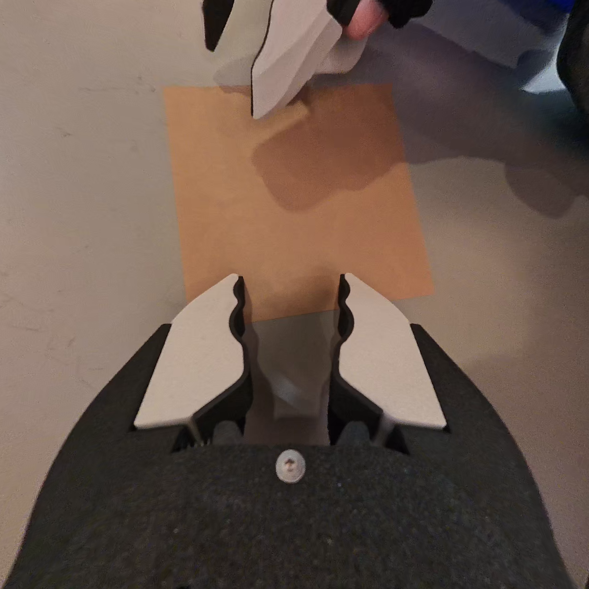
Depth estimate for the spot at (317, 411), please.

The depth is 5.6 in.

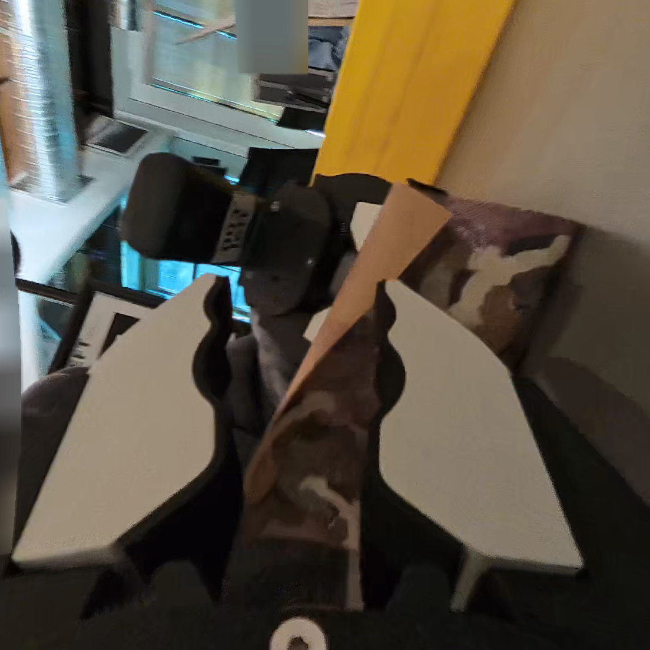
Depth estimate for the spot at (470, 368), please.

The depth is 3.7 in.

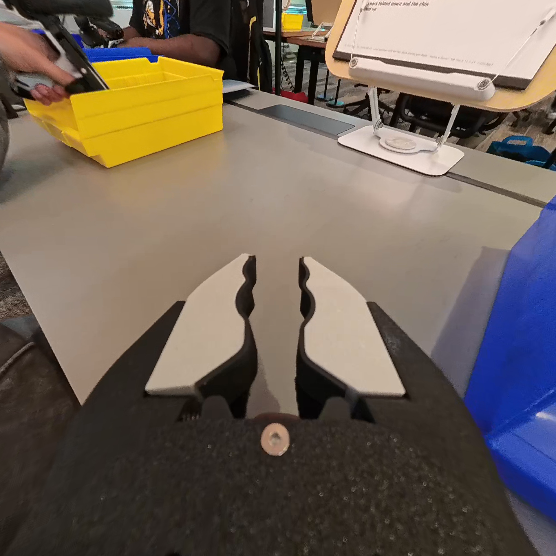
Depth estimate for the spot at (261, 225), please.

The depth is 12.3 in.

